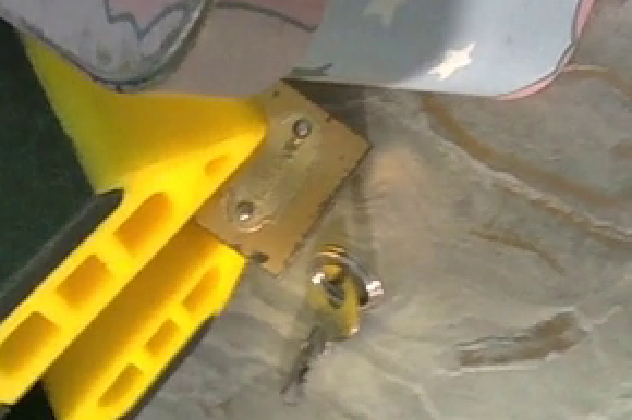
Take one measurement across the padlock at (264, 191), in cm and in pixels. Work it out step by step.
Physical size ≈ 2.9 cm
Edges: (229, 243), (322, 109)
Apparent size = √((322 − 229)² + (243 − 109)²) = 163 px
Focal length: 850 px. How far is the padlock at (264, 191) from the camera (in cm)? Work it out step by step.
Distance = focal length × physical size / apparent size = 850 × 2.9 / 163 = 15.1 cm
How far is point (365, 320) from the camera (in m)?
0.163
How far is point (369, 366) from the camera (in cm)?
16.3
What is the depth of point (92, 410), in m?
0.149
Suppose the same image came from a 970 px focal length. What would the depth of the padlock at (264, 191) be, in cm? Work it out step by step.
Distance = focal length × physical size / apparent size = 970 × 2.9 / 163 = 17.3 cm
